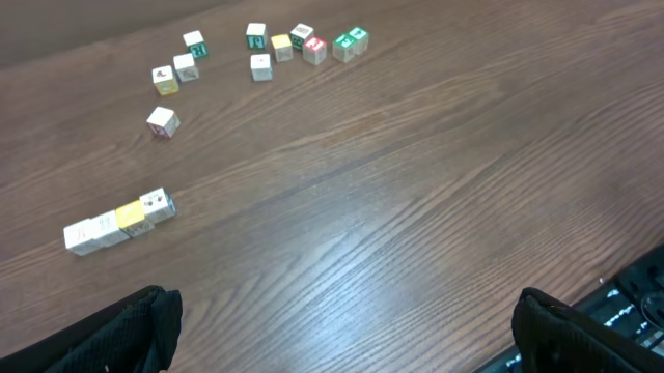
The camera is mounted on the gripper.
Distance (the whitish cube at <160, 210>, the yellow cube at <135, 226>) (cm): 3.4
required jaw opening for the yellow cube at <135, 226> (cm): 3.2
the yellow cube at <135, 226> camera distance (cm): 41.2
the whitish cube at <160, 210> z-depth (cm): 41.9
